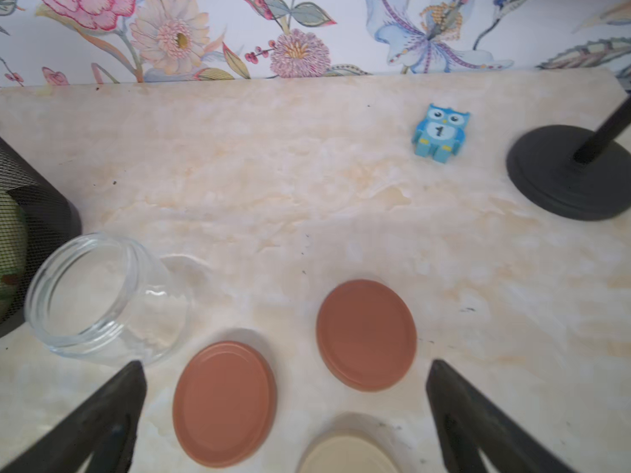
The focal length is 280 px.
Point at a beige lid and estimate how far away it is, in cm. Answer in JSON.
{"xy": [347, 460], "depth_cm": 20.2}
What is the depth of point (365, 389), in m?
0.225
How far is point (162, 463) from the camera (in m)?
0.229
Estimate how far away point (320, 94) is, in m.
0.434
